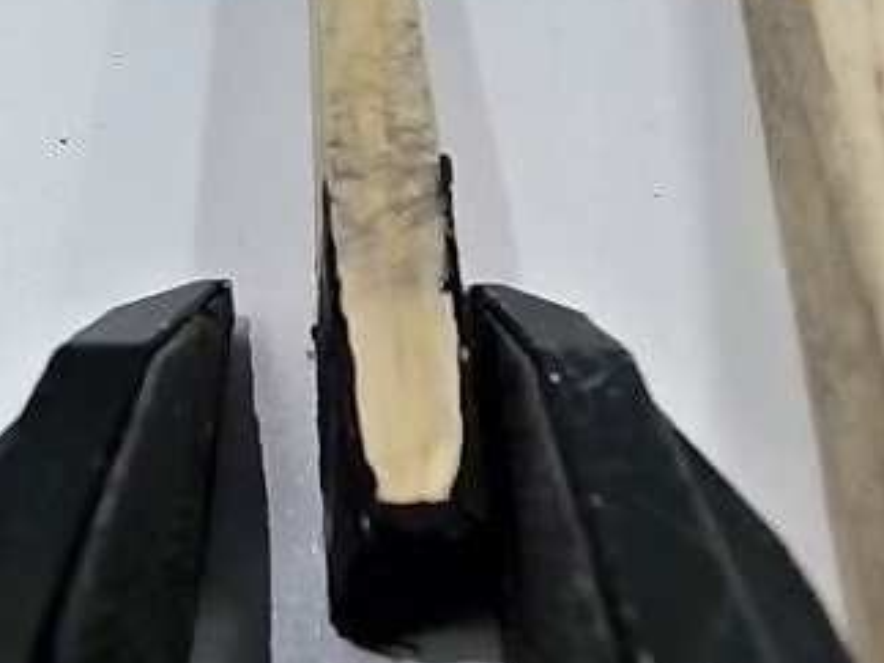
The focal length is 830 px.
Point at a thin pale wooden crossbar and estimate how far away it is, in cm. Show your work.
Location: (376, 89)
Endpoints: (318, 186), (449, 176)
Apparent size = √((449 - 318)² + (186 - 176)²) = 131 px
Physical size ≈ 1.4 cm
Distance = focal length × physical size / apparent size = 830 × 1.4 / 131 = 8.9 cm
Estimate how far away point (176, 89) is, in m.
0.133
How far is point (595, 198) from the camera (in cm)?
12.3
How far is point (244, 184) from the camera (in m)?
0.123
